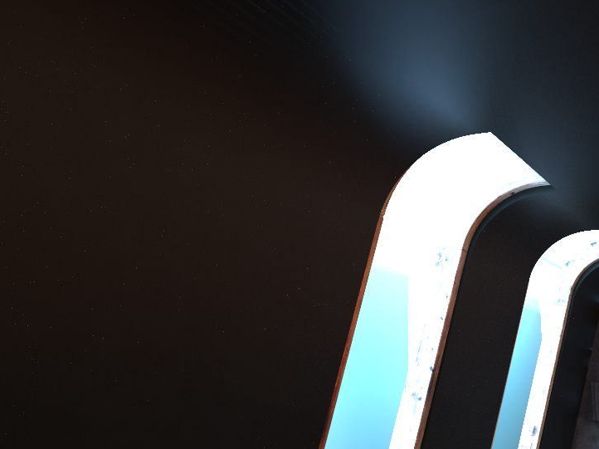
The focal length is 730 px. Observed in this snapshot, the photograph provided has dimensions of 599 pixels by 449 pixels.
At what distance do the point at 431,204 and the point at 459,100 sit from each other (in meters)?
4.64

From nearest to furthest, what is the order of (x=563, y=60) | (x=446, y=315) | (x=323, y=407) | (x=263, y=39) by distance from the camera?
(x=263, y=39)
(x=563, y=60)
(x=323, y=407)
(x=446, y=315)

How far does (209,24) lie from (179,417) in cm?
158

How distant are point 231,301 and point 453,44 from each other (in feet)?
4.62

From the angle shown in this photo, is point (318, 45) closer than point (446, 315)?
Yes

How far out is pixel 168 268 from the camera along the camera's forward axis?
110 inches

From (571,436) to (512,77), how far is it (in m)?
7.25

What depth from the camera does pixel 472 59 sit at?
2.89 metres

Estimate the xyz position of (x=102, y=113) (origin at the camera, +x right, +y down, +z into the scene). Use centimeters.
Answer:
(-65, -37, 238)

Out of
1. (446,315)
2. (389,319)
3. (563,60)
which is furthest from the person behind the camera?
(389,319)

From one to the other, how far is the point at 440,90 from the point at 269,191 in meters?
0.90

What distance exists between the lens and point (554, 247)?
34.6 feet

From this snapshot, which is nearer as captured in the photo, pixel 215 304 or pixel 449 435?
pixel 215 304

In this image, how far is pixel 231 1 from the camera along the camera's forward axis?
2.42 metres

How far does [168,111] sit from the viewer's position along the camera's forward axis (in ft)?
8.56

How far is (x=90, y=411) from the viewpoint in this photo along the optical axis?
2637 mm

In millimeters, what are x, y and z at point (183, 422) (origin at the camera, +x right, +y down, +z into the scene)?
(-468, 792, 3064)

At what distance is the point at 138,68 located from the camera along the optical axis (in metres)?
2.43

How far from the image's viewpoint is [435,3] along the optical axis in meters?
2.45

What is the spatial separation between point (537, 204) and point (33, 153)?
4.05 meters

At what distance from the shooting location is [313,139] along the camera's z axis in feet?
10.9

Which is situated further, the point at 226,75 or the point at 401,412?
the point at 401,412

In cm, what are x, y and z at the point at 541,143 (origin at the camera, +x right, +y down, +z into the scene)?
(132, -44, 394)
